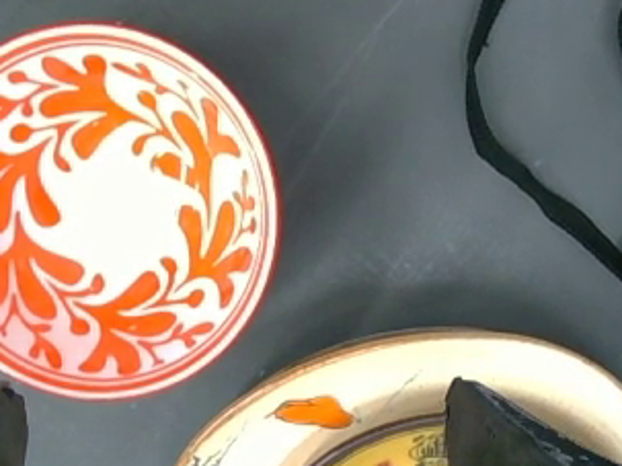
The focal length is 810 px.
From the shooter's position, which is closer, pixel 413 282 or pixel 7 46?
pixel 7 46

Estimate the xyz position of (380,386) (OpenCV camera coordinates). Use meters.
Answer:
(0.024, 0.054, 0.279)

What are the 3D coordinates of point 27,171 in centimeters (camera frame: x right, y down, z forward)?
(-9.9, -2.1, 27.6)

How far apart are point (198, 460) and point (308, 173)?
4.36 inches

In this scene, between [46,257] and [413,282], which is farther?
[413,282]

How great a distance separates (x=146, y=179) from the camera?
285 millimetres

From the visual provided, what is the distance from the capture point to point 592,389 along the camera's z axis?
0.272 meters

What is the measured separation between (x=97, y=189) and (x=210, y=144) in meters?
0.047

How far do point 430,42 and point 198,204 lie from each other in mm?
100

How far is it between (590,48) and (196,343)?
171mm

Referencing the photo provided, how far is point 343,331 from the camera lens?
12.03 inches

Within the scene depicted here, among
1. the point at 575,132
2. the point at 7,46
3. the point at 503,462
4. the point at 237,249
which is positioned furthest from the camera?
the point at 575,132

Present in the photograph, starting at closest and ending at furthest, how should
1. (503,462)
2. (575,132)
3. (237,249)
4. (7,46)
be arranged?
(503,462) < (7,46) < (237,249) < (575,132)

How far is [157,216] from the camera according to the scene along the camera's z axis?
0.286 meters

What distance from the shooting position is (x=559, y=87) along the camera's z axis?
0.294 m

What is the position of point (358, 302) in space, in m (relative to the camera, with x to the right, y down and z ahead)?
(0.017, 0.026, 0.304)

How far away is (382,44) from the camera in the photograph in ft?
0.961

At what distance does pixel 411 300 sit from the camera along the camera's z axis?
0.304 meters

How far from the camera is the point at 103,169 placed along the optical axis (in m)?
0.284

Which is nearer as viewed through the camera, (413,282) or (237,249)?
(237,249)

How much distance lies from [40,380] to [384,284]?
129mm

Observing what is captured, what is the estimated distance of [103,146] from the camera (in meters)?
0.281

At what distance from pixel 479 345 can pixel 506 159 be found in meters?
0.068
